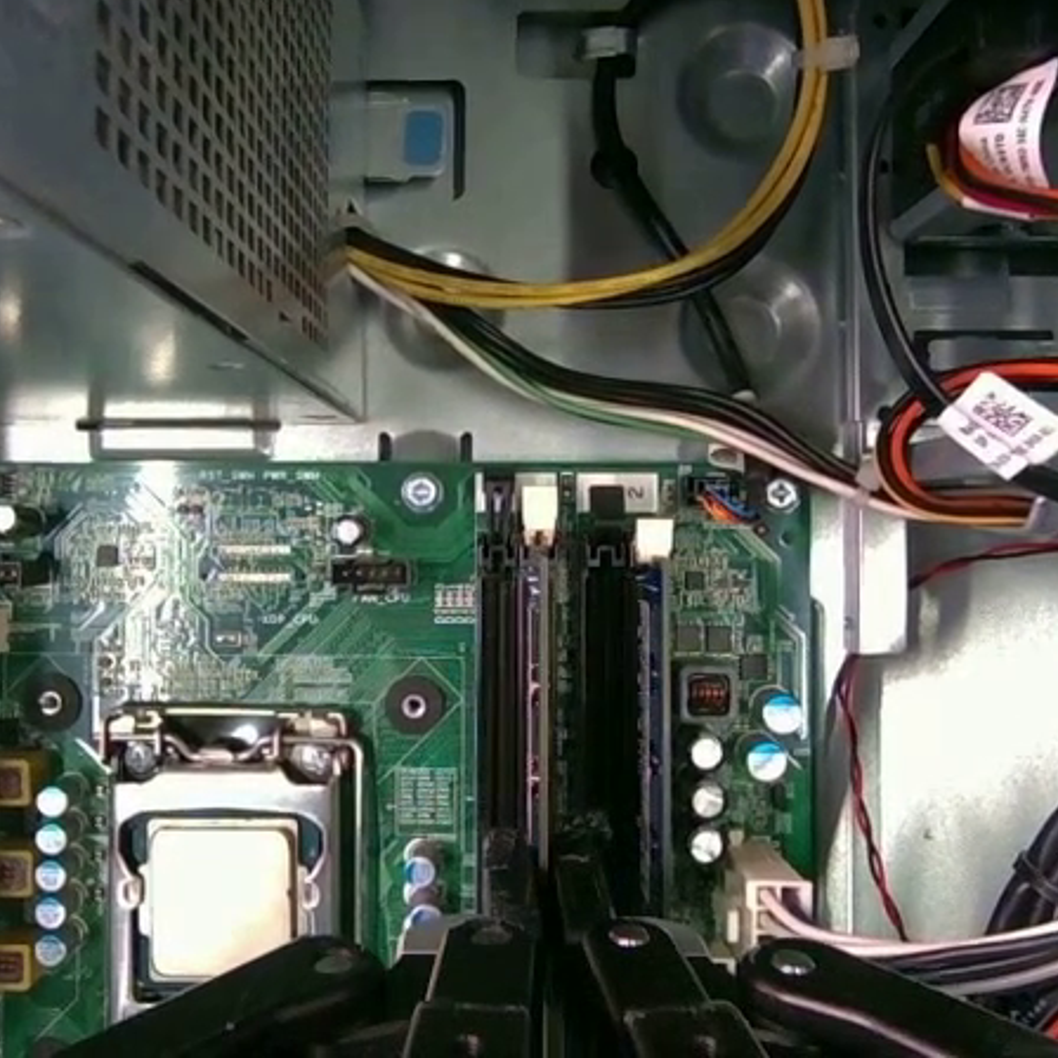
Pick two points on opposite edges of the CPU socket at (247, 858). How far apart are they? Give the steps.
Actual size ≈ 5.0 cm
Opposite edges: (112, 862), (362, 856)
Size in pixels = √((362 - 112)² + (862 - 856)²) = 250 px
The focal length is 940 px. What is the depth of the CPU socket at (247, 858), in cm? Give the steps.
Distance = focal length × actual size / size in pixels = 940 × 5.0 / 250 = 18.8 cm
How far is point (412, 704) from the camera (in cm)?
18.9
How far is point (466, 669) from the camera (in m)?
0.189
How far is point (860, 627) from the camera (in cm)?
19.4
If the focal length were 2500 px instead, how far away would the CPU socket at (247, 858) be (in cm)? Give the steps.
Distance = focal length × actual size / size in pixels = 2500 × 5.0 / 250 = 50.0 cm
